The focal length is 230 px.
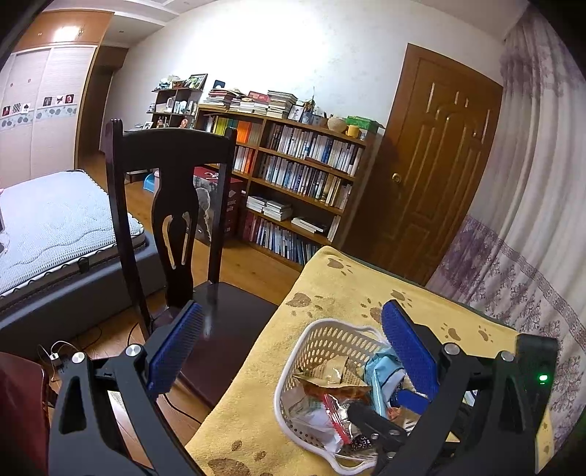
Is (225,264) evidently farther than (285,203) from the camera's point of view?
No

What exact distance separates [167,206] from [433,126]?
5.705 feet

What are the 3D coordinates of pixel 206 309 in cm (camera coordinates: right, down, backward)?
(-27.7, 22.6, -67.4)

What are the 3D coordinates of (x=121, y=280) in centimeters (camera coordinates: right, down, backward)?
(-83.3, 19.7, -86.3)

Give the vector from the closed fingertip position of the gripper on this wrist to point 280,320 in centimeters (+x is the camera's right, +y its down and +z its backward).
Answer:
(-1.5, 8.4, -18.7)

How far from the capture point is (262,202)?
5.931 feet

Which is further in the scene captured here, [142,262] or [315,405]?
[142,262]

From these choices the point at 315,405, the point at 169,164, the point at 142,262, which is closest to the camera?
the point at 315,405

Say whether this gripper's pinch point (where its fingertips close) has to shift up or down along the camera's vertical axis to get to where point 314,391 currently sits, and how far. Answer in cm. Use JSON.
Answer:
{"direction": "down", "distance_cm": 12.2}

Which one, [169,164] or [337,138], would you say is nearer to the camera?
[169,164]

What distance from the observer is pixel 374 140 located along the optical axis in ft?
4.793

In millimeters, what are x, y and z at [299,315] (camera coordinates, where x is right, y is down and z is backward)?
(13, 115, -330)

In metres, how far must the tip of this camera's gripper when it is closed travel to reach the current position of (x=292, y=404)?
0.132

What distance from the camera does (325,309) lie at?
0.356 meters

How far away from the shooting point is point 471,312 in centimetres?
47.8

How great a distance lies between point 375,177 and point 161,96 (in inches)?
108.21

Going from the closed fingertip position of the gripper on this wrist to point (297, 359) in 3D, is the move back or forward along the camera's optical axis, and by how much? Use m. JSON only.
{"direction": "forward", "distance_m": 0.083}

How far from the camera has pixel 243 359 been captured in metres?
0.555

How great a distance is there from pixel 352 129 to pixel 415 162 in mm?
544

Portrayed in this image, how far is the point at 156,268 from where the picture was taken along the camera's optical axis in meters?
1.090

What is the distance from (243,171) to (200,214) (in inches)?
20.44

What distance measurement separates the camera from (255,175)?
1.801m

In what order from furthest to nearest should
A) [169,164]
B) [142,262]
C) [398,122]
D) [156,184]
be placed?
1. [156,184]
2. [398,122]
3. [142,262]
4. [169,164]

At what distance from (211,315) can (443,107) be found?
6.355ft

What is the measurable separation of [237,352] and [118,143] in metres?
0.600

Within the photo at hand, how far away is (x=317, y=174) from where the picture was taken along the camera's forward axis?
1.613 m

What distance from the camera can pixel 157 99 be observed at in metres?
2.116
